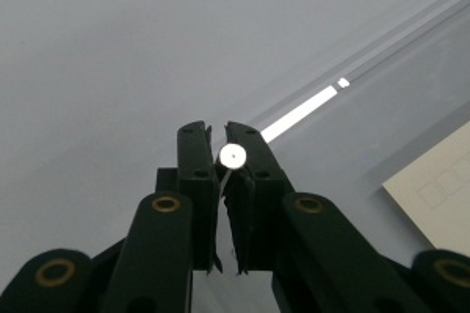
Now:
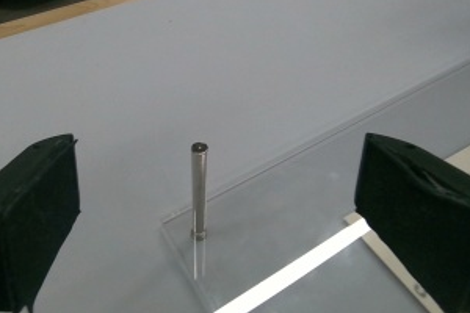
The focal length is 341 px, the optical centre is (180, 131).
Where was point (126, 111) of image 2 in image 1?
[82, 52]
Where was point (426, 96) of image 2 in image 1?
[454, 19]
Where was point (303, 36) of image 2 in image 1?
out of view
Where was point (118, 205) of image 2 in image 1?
[87, 188]
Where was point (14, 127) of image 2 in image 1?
out of view
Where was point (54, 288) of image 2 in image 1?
hidden
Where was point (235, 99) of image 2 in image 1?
[224, 29]
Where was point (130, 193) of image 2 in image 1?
[101, 170]
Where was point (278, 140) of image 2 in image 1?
[280, 86]
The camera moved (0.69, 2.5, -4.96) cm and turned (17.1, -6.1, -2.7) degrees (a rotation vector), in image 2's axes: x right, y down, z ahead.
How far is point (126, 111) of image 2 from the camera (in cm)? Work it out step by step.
Match in image 1: (82, 52)
Lens distortion: small
Without the rotation = (82, 52) rotated by (-17.1, 6.1, 2.7) degrees = (124, 152)
Shift in y = 152 − 111 = 41 px
Pixels from centre = 152 − 131 = 21 px
Depth = (focal length × move down − pixels from centre × move ahead) ÷ shift = (341 × 2.5 − 21 × (-4.96)) ÷ 41 = (852.5 − (-104.16)) ÷ 41 = 956.66 ÷ 41 = 23.3 cm
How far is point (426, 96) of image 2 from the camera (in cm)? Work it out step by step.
Match in image 1: (454, 19)
Lens distortion: small
Without the rotation = (454, 19) rotated by (-17.1, 6.1, 2.7) degrees = (507, 133)
Shift in x = 507 − 426 = 81 px
Pixels from centre = 507 − 180 = 327 px
Depth = (focal length × move right − pixels from centre × move ahead) ÷ shift = (341 × 0.69 − 327 × (-4.96)) ÷ 81 = (235.29 − (-1621.92)) ÷ 81 = 1857.21 ÷ 81 = 22.9 cm
